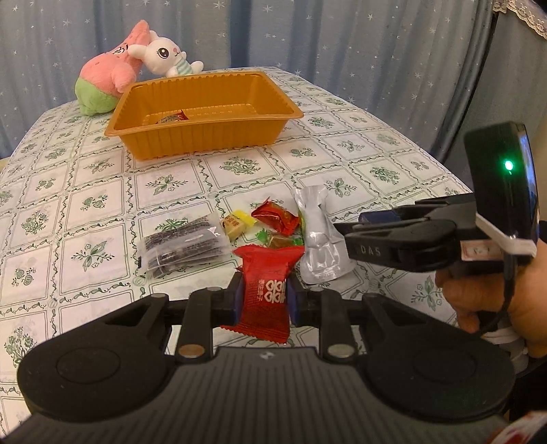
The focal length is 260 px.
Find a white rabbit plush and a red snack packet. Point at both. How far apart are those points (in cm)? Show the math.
White rabbit plush: pixel (162, 56), depth ≈ 44.6 cm
Red snack packet: pixel (266, 268), depth ≈ 14.6 cm
Difference in the image plane ≈ 44.6 cm
Depth difference = 44.6 − 14.6 = 30.0 cm
Total distance = √(difference in the image plane² + depth difference²) = √(44.6² + 30.0²) = 53.8 cm
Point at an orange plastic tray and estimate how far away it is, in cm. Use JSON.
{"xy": [230, 107], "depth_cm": 46.5}
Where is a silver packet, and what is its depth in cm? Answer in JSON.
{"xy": [325, 261], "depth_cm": 22.9}
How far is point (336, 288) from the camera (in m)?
0.22
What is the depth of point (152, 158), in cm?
33.6
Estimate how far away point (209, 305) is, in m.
0.09
